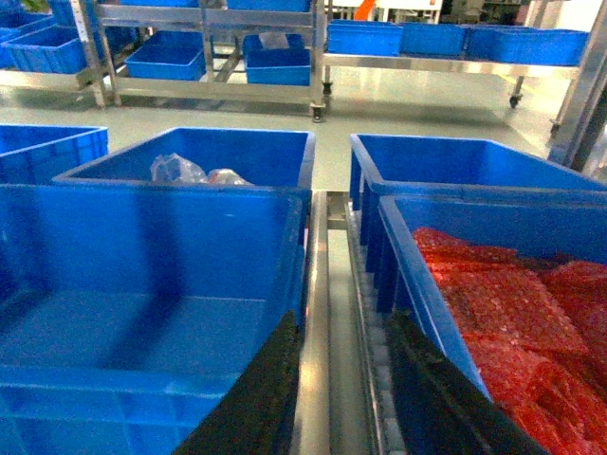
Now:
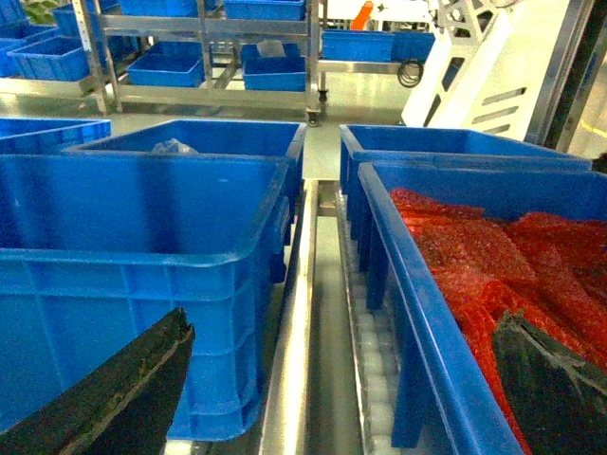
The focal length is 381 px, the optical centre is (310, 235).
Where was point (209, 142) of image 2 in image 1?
[212, 153]
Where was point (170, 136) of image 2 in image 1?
[170, 149]
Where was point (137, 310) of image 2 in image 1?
[134, 435]
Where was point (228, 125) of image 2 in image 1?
[232, 134]
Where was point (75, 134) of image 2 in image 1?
[69, 145]
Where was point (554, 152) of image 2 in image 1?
[589, 178]
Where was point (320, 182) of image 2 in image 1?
[328, 193]
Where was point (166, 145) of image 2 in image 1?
[166, 159]
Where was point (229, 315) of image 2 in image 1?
hidden
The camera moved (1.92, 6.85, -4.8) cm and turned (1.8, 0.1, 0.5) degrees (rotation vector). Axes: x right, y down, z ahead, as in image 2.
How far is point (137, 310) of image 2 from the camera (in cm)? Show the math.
Same point in image 1: (134, 435)
Lens distortion: small
Corrected for the turn = (134, 435) rotated by (-1.8, -0.1, -0.5) degrees = (132, 452)
Shift in y = 452 - 310 = 142 px
Pixels from centre = 452 - 235 = 217 px
Depth = (focal length × move down - pixels from centre × move ahead) / shift = (381 × 6.85 - 217 × (-4.8)) / 142 = (2609.85 - (-1041.6)) / 142 = 3651.45 / 142 = 25.7 cm
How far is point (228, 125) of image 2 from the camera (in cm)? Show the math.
Same point in image 1: (232, 134)
Lens distortion: small
Corrected for the turn = (232, 134) rotated by (-1.8, -0.1, -0.5) degrees = (231, 147)
Shift in y = 147 - 125 = 22 px
Pixels from centre = 147 - 235 = -88 px
Depth = (focal length × move down - pixels from centre × move ahead) / shift = (381 × 6.85 - (-88) × (-4.8)) / 22 = (2609.85 - 422.4) / 22 = 2187.45 / 22 = 99.4 cm
